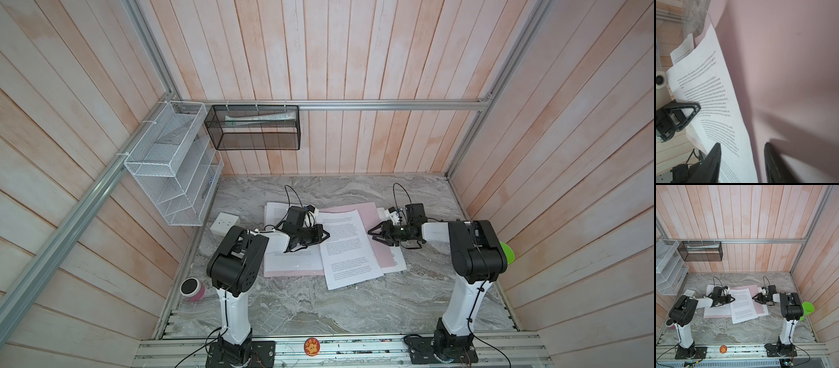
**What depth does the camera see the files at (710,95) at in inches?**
6.7 in

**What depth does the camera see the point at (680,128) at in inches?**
9.2 in

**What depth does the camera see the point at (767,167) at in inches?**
3.5 in

